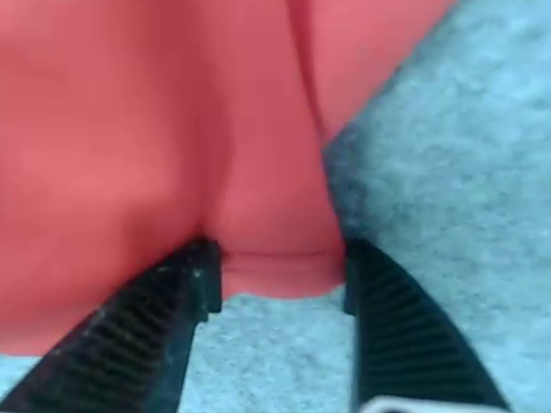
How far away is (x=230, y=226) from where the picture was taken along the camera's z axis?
0.388 ft

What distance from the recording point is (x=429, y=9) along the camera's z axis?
85 millimetres

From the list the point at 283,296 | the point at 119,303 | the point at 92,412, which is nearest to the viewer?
the point at 92,412

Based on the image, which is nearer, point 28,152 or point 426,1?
point 426,1

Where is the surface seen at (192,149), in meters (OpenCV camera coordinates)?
(-0.017, -0.011, 0.106)

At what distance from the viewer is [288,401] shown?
0.528 feet

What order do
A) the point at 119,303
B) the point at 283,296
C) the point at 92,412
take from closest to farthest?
the point at 92,412, the point at 119,303, the point at 283,296

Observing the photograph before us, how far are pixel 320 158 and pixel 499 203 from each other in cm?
3.6

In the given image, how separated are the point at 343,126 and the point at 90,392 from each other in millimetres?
64

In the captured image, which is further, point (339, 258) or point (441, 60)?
point (339, 258)

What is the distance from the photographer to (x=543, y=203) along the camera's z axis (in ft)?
0.341

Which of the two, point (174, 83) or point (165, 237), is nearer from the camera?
point (174, 83)

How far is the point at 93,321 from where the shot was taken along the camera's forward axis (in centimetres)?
9.9

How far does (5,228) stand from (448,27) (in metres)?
0.105

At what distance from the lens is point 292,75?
0.093m

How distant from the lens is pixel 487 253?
11.4 cm

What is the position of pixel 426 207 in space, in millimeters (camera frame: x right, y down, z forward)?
(30, 0, 109)

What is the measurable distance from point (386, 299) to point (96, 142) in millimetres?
66

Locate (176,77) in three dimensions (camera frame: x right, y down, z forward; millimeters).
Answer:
(-18, -24, 96)

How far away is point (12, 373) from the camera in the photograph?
6.73 inches

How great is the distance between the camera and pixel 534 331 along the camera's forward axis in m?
0.126

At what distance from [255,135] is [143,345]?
44mm

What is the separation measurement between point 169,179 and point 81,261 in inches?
1.35
